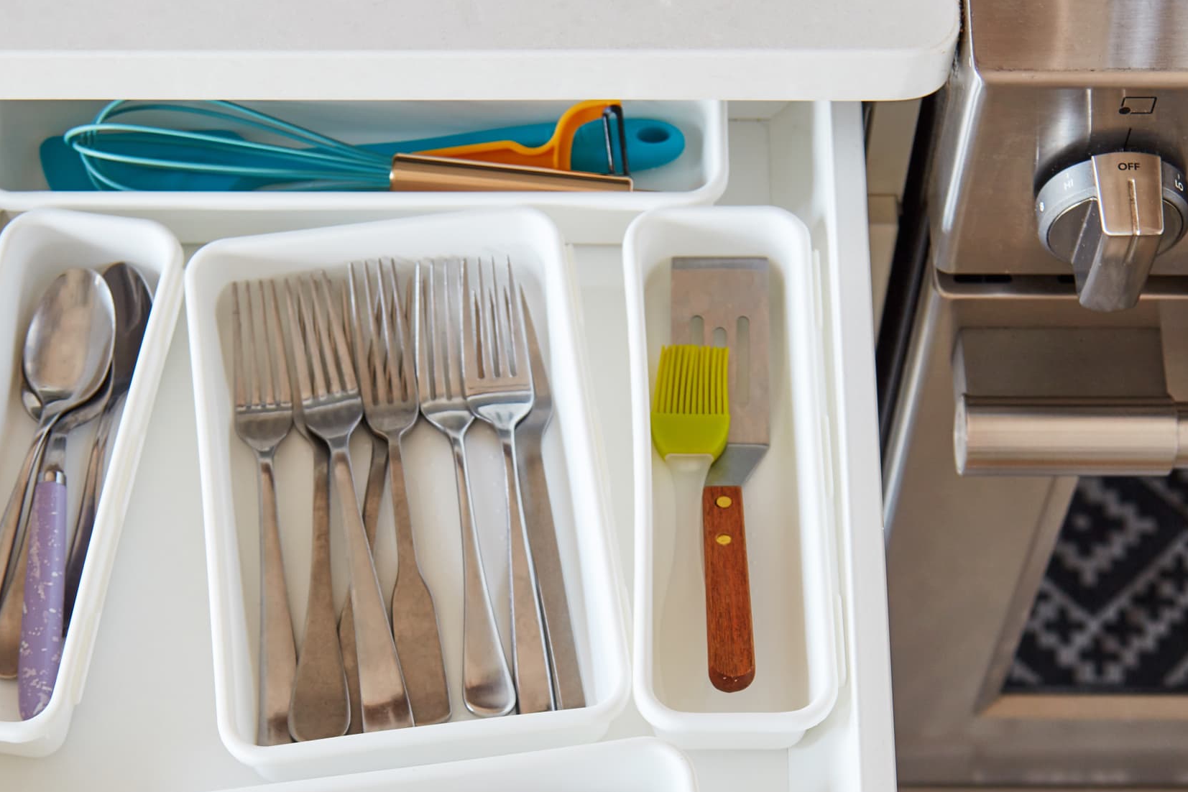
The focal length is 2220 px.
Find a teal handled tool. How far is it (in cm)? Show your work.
Location: (329, 158)
Opposite edges: (38, 158), (685, 145)
Size in pixels = sqrt((685 - 38)^2 + (158 - 145)^2) = 647 px
True size: about 28.0 cm
Depth = focal length * true size / size in pixels = 2220 * 28.0 / 647 = 96.1 cm
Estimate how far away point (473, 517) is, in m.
0.910
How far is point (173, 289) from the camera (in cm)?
93.7
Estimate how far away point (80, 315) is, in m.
0.940
